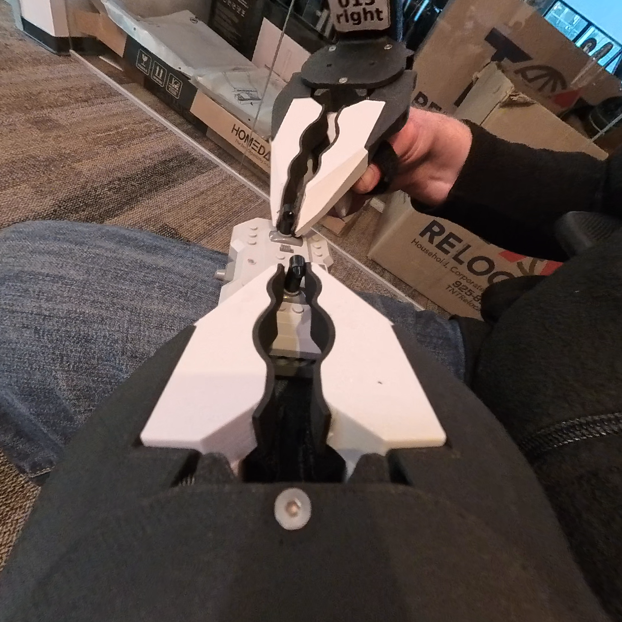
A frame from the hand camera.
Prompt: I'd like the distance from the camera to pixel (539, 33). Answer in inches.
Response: Approximately 50 in

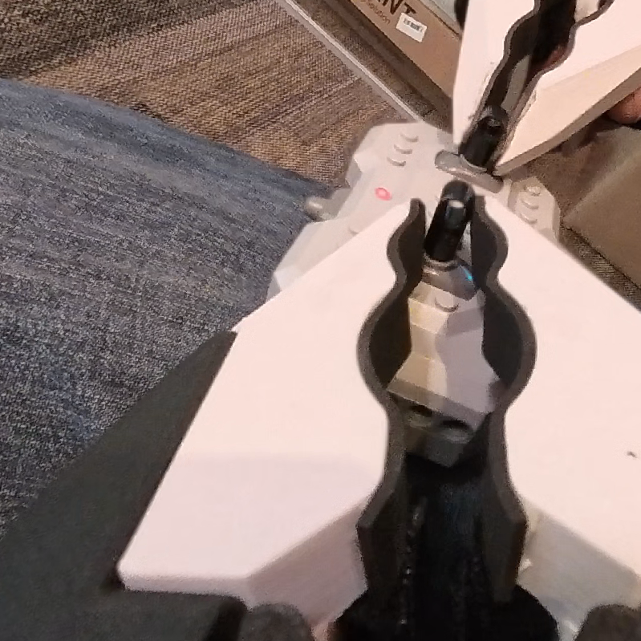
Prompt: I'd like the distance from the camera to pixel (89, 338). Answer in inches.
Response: Approximately 6 in

